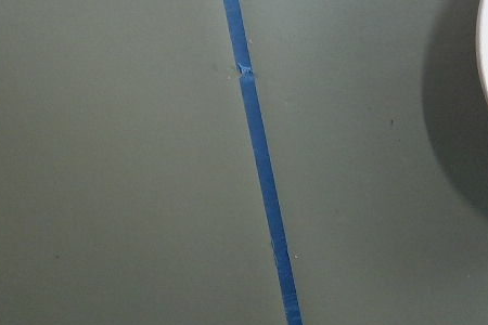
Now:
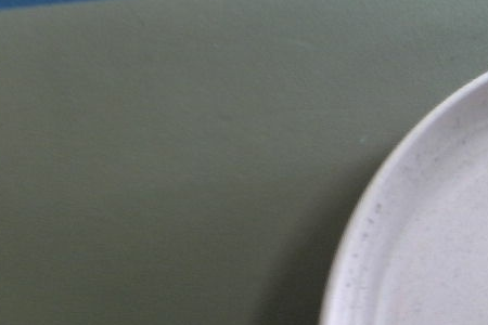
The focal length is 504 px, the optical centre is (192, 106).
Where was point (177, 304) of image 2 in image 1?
[384, 27]
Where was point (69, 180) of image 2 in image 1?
out of view
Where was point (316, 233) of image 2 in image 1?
out of view
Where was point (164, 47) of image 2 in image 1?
out of view
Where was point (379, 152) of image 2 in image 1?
out of view
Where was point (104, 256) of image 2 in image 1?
[341, 2]
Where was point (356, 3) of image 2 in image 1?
out of view
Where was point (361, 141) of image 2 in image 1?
out of view
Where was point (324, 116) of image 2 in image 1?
out of view
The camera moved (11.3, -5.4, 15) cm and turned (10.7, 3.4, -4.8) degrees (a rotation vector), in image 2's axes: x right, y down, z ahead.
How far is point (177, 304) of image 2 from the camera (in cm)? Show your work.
Match in image 1: (384, 27)
Lens distortion: small
With the camera's turn undone = (384, 27) rotated by (-10.7, -3.4, 4.8) degrees = (351, 137)
Disparity in x = 351 - 177 = 174 px
Pixels from centre = 351 - 192 = 159 px
Depth = (focal length * move right - pixels from centre * move ahead) / disparity = (504 * 11.3 - 159 * 15) / 174 = (5695.2 - 2385) / 174 = 3310.2 / 174 = 19.0 cm
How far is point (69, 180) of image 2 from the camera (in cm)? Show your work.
Match in image 1: out of view, so can't triangulate
Depth ≈ 19.1 cm
